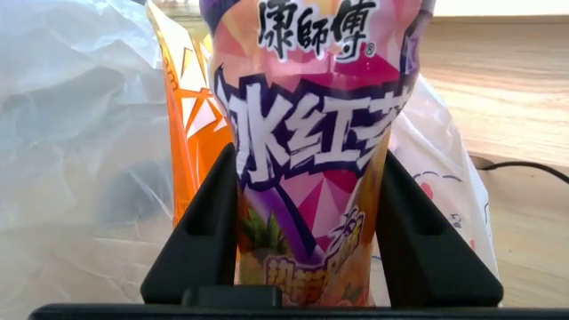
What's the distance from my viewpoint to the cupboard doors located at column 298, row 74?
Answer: I can't see the cupboard doors here.
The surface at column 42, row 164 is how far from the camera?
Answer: 188 millimeters or so.
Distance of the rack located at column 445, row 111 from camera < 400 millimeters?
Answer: I don't see the rack anywhere in the frame.
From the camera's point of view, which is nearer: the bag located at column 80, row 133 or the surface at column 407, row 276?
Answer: The surface at column 407, row 276 is nearer.
